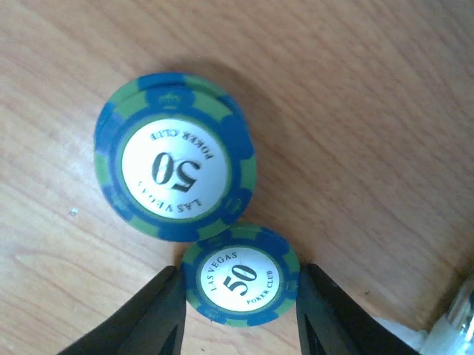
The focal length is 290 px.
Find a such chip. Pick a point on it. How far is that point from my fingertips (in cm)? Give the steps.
Where the fingertips would meet: pixel (240, 279), depth ≈ 9.5 cm
Such chip: pixel (242, 271), depth ≈ 8.6 cm
Forward = object depth - fingertip depth = 8.6 - 9.5 = -0.9 cm
Right of the fingertips ≈ 0.0 cm
Down from the fingertips ≈ -0.6 cm
Straight-line distance = sqrt(forward^2 + right^2 + down^2) = sqrt((-0.9)^2 + 0.0^2 + (-0.6)^2) = 1.1 cm
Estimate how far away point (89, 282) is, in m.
0.10
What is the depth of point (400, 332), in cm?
10.0
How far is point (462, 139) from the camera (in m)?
0.08
